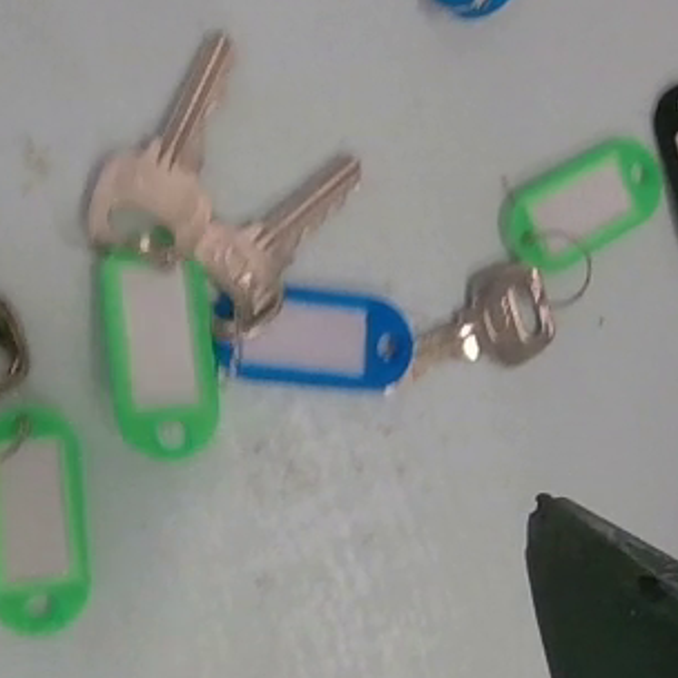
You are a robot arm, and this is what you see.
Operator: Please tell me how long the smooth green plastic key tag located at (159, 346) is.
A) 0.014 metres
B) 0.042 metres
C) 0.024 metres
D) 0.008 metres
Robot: B) 0.042 metres
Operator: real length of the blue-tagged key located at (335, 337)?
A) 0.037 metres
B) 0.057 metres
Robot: A) 0.037 metres
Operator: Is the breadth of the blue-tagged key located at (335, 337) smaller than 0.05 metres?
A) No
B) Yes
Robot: B) Yes
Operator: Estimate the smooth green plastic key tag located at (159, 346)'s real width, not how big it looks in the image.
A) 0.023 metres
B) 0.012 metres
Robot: A) 0.023 metres
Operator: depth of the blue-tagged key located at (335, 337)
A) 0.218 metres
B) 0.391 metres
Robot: A) 0.218 metres
